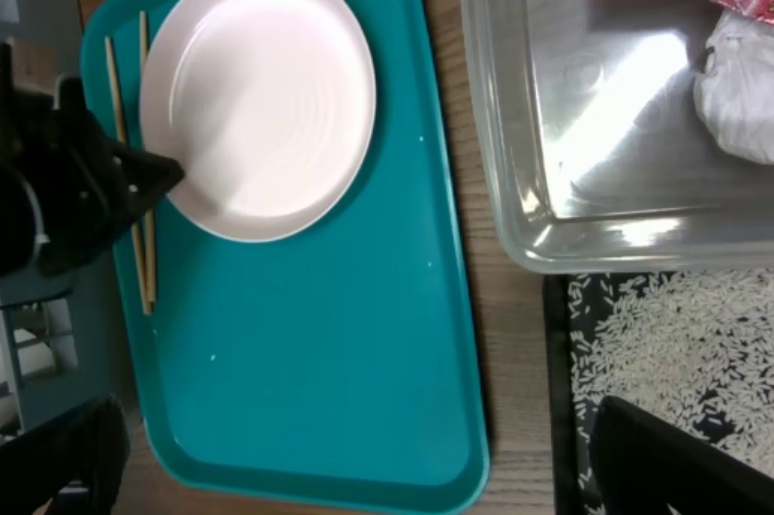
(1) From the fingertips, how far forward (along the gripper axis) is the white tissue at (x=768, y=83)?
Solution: roughly 14.4 cm
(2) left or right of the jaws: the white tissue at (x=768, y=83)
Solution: right
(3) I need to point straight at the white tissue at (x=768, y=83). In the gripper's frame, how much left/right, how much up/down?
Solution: right: 17.5 cm / up: 4.8 cm
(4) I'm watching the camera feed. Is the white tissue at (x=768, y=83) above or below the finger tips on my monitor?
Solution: above
